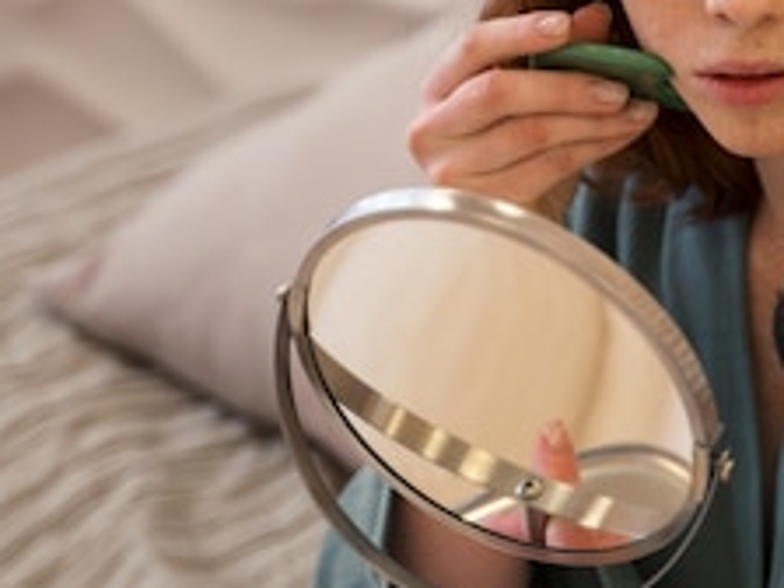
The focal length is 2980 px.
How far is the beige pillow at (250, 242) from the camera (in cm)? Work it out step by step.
Edges: (464, 19), (233, 411)
Physical size ≈ 31.0 cm
Size in pixels = √((464 − 233)² + (411 − 19)²) = 455 px
Distance from the camera = focal length × physical size / size in pixels = 2980 × 31.0 / 455 = 203.0 cm
